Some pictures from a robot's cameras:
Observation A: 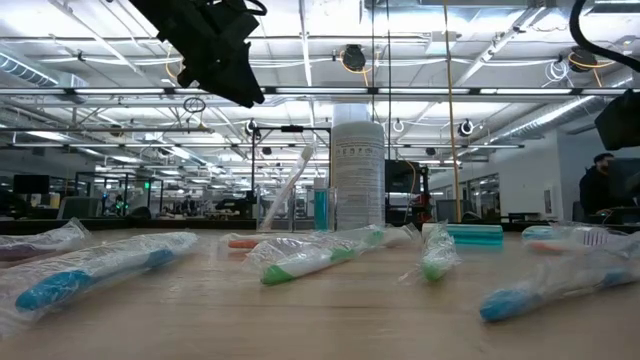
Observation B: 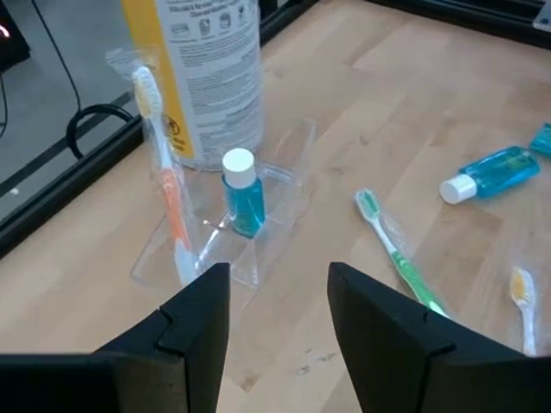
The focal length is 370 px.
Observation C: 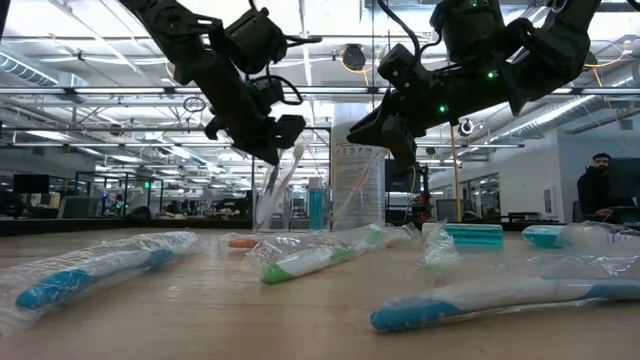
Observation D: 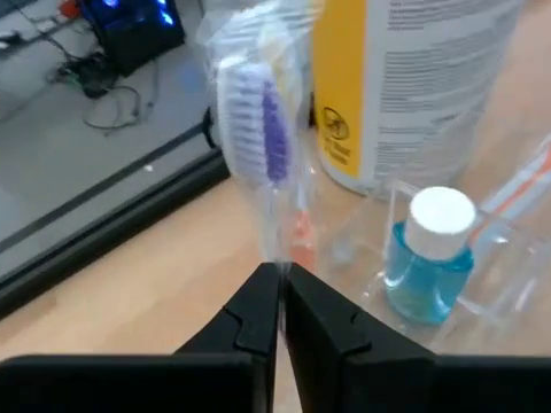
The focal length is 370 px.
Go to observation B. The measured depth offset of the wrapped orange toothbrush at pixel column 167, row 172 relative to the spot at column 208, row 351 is 6.5 inches.
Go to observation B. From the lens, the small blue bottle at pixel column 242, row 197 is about 11.2 inches away.
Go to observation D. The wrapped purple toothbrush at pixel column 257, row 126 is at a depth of 4.1 inches.
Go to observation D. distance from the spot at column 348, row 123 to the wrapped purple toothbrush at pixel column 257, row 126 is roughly 5.3 inches
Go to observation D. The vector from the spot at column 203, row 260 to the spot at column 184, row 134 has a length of 60.2 inches.
